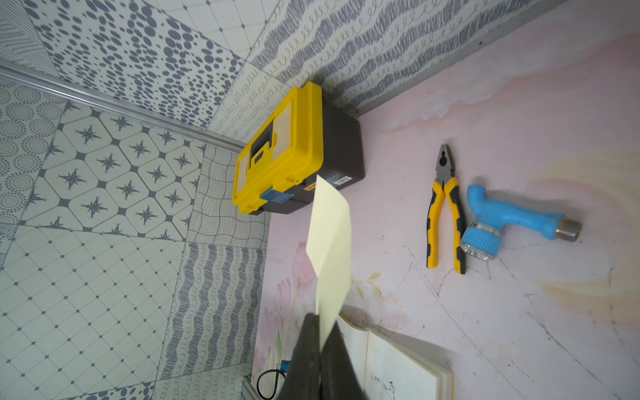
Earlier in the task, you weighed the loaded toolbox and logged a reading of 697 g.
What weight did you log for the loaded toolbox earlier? I logged a weight of 697 g for the loaded toolbox.
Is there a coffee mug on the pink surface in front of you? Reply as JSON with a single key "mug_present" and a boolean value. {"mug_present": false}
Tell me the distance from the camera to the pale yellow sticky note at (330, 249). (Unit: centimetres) 11.5
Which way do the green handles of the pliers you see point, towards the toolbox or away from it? The pliers' handles are yellow and black, not green, and they point away from the toolbox.
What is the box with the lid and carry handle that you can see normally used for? Storing and carrying tools
